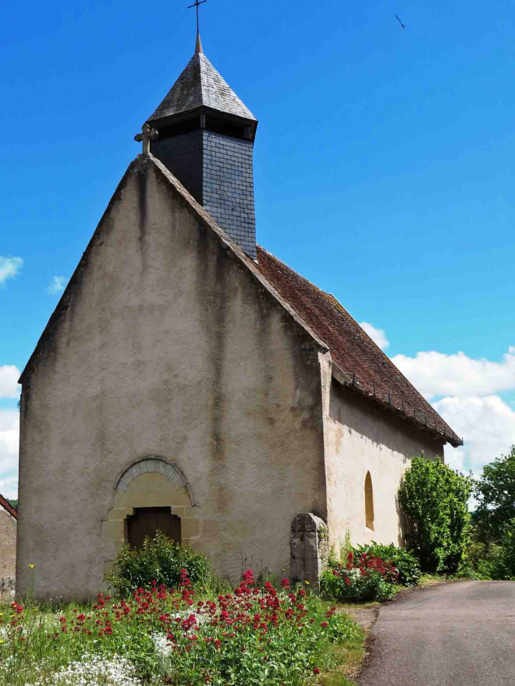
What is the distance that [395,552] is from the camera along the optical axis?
13901 mm

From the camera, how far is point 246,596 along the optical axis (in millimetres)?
8169

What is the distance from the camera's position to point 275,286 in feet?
51.1

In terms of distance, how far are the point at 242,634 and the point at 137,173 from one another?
1000cm

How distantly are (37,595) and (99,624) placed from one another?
267 inches

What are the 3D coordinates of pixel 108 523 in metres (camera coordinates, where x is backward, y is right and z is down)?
(-13.63, -2.68, 3.24)

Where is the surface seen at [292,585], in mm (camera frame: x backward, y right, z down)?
(-11603, 530, 3710)

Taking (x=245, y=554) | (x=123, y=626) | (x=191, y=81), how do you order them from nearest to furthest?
(x=123, y=626) < (x=245, y=554) < (x=191, y=81)

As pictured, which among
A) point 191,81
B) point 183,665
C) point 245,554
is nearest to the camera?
point 183,665

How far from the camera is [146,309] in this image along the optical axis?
1423 centimetres

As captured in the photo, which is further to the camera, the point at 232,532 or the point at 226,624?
the point at 232,532

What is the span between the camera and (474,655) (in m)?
7.47

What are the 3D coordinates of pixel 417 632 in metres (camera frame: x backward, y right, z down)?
(-8.63, 1.81, 3.29)

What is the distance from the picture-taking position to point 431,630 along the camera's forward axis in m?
8.71

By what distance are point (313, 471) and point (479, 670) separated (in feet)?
17.9

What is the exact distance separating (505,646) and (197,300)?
8020 mm

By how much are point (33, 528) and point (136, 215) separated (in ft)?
20.5

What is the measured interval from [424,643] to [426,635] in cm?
36

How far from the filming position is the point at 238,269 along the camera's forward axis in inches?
528

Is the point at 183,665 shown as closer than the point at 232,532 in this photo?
Yes

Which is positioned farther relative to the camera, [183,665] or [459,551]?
[459,551]

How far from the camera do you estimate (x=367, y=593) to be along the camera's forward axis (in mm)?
11354

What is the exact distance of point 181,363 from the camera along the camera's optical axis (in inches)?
538
